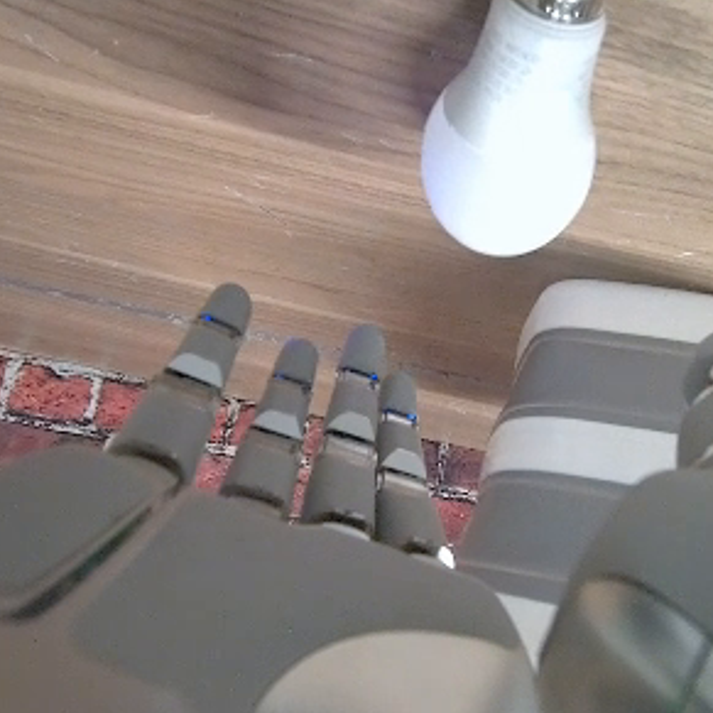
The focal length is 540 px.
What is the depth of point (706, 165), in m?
0.217
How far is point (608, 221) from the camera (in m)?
0.260
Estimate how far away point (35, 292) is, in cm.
49.2
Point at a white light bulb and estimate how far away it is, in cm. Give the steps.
Location: (518, 121)
Edges: (447, 85), (591, 99)
Size in the image = √((591 - 447)² + (99 - 85)²) = 145 px
Real size ≈ 4.3 cm
Depth = focal length × real size / size in the image = 540 × 4.3 / 145 = 16.0 cm
